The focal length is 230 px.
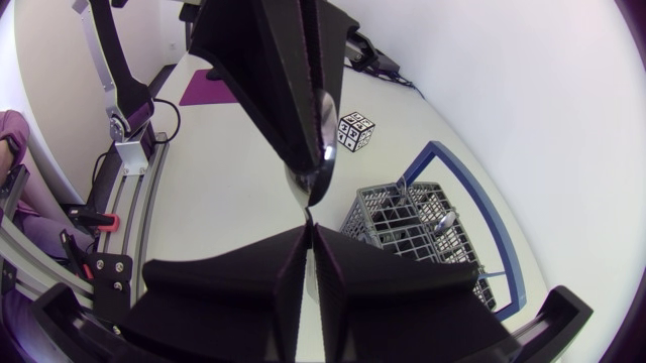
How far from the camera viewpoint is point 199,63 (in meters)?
0.74

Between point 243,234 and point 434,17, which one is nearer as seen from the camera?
point 243,234

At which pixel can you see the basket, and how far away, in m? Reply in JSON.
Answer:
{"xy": [424, 232], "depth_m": 0.254}

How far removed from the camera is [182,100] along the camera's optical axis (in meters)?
0.56

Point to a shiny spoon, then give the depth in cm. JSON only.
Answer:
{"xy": [329, 118], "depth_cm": 7.1}

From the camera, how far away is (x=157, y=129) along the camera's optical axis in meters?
0.46

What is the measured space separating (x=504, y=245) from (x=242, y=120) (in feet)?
1.81

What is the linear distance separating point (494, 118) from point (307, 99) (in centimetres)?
76.2

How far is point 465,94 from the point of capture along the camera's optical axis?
65.0cm

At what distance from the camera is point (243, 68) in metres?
0.08

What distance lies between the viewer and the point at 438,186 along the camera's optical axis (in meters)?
0.32

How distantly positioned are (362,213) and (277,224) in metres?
0.16

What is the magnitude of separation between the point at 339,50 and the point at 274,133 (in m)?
0.04

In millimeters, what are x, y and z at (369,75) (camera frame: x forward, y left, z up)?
(896, -238, 403)

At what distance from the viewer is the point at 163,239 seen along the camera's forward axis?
298 mm

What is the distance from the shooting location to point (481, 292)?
0.666ft

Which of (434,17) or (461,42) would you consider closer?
(461,42)

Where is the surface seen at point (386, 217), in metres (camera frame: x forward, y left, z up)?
(0.273, -0.090, -0.059)

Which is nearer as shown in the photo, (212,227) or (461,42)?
(212,227)
